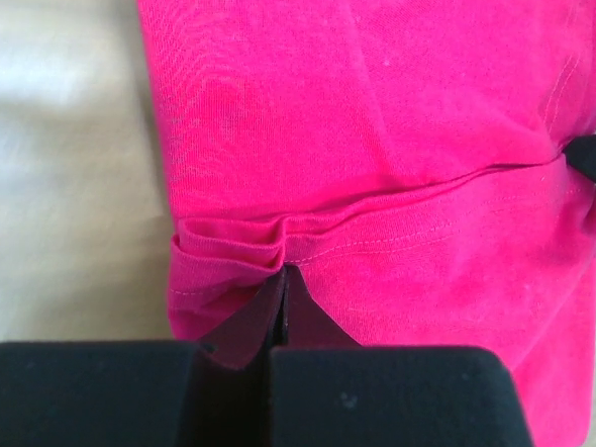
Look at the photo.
Verify: point (59, 38) has smaller depth from the camera than point (418, 140).
Yes.
Depth of point (459, 271) from the viewer (meters)? Leave out the unit.
0.19
How far into the scene is point (419, 191), counting from the camera (meters)? Leave out the unit.
0.17
